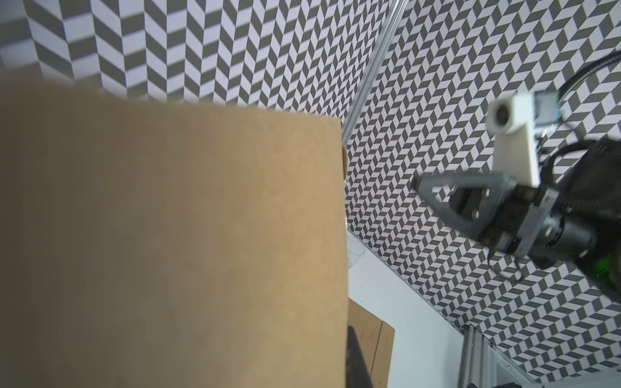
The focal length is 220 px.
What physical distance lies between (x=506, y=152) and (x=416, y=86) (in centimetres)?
51.2

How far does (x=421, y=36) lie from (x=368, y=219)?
21.66 inches

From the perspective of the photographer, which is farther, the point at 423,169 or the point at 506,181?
the point at 423,169

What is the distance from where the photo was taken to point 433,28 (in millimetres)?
588

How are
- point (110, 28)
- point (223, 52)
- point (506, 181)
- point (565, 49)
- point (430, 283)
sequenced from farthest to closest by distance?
1. point (430, 283)
2. point (565, 49)
3. point (223, 52)
4. point (110, 28)
5. point (506, 181)

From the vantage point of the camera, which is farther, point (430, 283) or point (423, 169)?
point (430, 283)

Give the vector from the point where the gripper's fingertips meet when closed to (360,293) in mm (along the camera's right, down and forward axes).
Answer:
(91, 182, 542)

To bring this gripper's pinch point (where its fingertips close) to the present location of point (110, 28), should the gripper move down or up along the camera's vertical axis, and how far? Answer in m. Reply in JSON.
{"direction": "up", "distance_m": 0.266}

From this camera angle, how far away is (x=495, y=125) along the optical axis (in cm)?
22.1

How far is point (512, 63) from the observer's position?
525 mm

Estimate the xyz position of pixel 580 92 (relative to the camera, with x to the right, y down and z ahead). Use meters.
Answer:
(0.555, -0.245, 0.478)

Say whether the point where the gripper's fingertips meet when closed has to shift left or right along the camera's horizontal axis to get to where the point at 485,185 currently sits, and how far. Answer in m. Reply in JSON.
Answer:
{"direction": "right", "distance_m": 0.150}

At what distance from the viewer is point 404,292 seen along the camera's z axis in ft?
2.358

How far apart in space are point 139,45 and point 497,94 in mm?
740

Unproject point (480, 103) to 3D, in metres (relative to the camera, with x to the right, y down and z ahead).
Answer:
(0.398, -0.262, 0.573)

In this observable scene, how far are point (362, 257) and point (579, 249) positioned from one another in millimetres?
552

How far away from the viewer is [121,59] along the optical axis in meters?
0.300

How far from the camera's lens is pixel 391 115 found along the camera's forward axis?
2.287 feet

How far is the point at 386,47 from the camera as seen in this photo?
65.0cm

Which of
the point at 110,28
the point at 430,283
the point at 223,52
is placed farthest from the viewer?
the point at 430,283

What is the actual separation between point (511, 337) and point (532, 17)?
0.806 metres

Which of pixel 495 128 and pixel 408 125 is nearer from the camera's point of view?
pixel 495 128

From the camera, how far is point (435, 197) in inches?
8.79

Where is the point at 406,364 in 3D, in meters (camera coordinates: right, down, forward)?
(0.188, 0.359, 0.534)

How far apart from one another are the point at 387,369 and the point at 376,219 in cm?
44.3

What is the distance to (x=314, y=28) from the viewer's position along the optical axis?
0.484 meters

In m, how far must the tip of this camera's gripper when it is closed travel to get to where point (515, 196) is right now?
0.219
